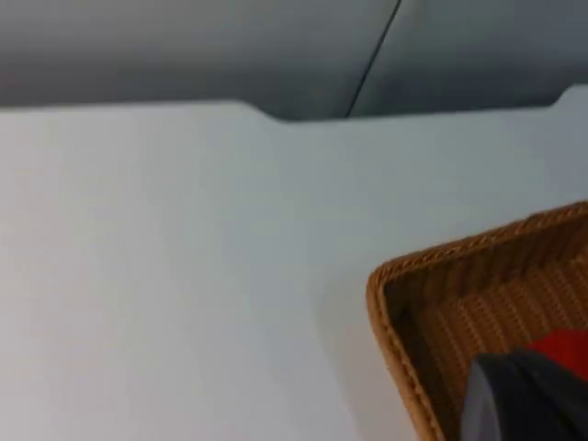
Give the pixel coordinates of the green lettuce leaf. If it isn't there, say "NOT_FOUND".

NOT_FOUND

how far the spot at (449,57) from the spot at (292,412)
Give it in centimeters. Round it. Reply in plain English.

roughly 43 centimetres

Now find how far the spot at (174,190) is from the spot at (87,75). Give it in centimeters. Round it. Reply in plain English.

About 15 centimetres apart.

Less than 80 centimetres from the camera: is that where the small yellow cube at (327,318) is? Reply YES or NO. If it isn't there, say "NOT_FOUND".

NOT_FOUND

